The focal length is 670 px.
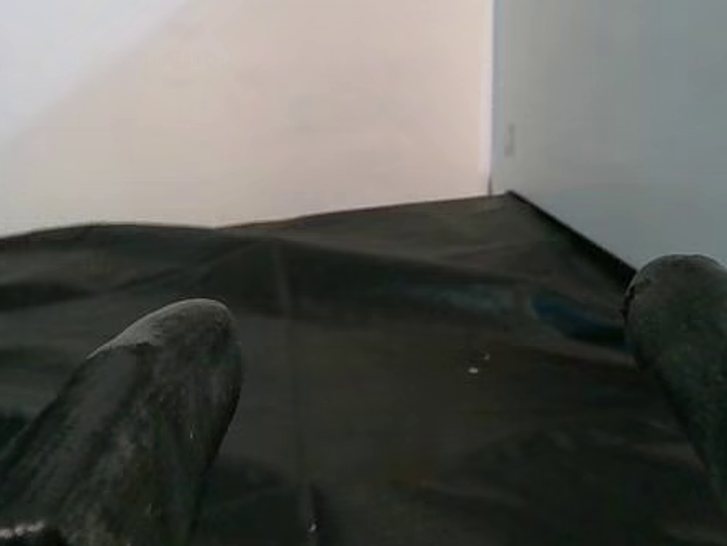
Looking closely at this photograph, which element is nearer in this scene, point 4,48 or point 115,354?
point 115,354

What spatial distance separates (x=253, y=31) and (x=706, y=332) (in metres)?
0.548

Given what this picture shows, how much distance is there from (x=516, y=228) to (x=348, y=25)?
23.4cm

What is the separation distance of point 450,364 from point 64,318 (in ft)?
0.758

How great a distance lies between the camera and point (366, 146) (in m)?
0.616

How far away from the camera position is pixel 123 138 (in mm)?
573

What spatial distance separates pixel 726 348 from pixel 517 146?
536 mm

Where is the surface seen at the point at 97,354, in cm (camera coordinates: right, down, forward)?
(-3.1, 1.0, 8.0)

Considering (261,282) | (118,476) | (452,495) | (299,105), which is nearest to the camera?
(118,476)

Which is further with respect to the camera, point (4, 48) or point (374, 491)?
point (4, 48)

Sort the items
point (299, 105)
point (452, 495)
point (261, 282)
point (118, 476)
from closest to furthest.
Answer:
point (118, 476) → point (452, 495) → point (261, 282) → point (299, 105)

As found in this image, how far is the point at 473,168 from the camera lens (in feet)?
2.105

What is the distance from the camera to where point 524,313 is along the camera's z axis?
0.365 m

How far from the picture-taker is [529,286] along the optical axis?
0.389m

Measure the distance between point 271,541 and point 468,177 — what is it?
1.537 ft

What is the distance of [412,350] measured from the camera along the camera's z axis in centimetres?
34.1

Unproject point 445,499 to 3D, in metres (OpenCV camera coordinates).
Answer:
(0.030, 0.084, 0.251)

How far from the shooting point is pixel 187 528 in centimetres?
8.3

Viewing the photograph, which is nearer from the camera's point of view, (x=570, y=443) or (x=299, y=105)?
(x=570, y=443)

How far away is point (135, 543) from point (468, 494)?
0.674 feet

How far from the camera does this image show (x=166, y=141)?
0.576 m

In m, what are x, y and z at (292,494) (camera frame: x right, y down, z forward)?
(-0.026, 0.083, 0.255)

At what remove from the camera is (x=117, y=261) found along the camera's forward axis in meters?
0.463
